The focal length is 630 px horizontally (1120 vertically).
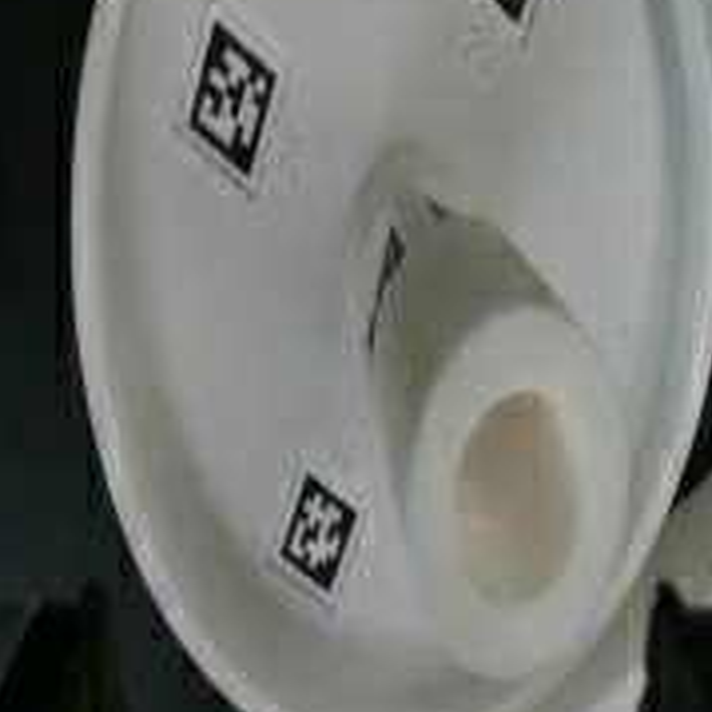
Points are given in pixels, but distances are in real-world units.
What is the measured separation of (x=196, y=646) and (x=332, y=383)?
6.4cm

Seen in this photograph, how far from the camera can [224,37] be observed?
18.1 centimetres

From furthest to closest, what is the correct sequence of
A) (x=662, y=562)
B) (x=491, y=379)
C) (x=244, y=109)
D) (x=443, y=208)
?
(x=662, y=562)
(x=244, y=109)
(x=443, y=208)
(x=491, y=379)

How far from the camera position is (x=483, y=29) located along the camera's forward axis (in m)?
0.192

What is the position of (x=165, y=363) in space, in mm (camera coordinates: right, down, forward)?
(-60, 1, 197)

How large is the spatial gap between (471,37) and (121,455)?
0.128m

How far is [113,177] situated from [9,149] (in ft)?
0.112

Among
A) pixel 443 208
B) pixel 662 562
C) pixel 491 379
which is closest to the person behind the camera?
pixel 491 379

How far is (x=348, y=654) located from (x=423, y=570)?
11.7cm

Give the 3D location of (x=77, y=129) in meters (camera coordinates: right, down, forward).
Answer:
(-0.076, -0.035, 0.170)

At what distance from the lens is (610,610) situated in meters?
0.223

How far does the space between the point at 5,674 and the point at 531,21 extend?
173 millimetres

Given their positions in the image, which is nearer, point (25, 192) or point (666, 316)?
point (25, 192)

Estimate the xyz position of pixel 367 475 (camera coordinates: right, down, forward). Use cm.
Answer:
(0.4, 2.3, 21.6)

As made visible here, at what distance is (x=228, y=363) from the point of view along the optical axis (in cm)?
20.1

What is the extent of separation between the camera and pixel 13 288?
0.631 ft

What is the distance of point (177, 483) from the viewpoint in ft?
0.663

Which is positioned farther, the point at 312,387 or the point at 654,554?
the point at 654,554

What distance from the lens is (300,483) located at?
0.213m

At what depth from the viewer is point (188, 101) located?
7.23 inches

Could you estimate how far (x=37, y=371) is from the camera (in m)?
0.198

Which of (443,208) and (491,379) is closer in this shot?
(491,379)

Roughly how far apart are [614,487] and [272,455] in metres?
0.119
